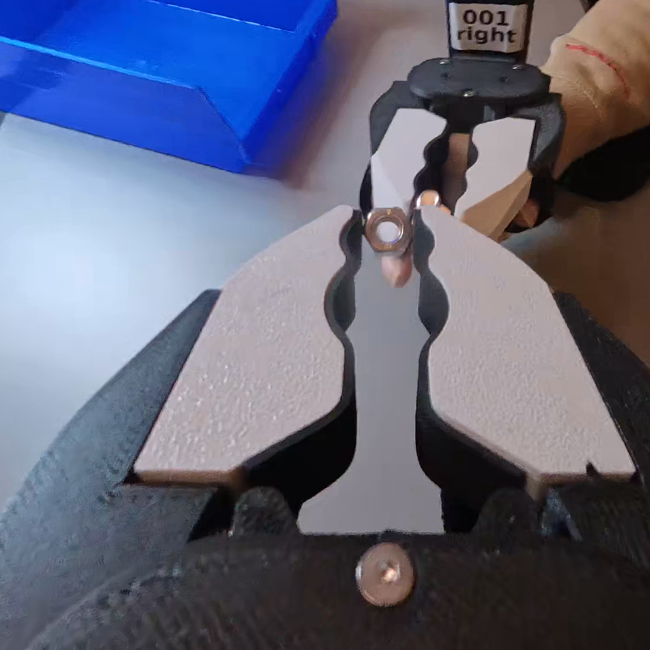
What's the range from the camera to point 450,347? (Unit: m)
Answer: 0.082 m
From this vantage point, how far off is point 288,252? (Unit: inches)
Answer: 4.2 in
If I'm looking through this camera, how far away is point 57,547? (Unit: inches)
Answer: 2.6 in
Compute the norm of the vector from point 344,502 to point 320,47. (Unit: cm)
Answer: 41.0 cm
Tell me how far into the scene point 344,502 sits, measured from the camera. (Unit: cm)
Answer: 30.2 cm
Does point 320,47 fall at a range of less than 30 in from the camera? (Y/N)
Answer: Y
